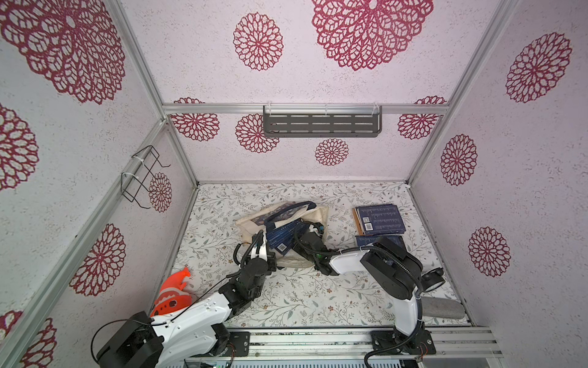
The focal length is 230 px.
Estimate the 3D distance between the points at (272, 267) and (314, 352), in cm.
30.8
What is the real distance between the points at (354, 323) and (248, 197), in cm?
73.3
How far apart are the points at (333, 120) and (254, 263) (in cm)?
66.2
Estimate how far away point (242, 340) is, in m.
0.76
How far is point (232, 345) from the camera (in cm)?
74.4
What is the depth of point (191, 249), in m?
0.99
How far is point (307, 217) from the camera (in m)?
0.99
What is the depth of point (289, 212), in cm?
95.8
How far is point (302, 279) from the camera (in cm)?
89.8
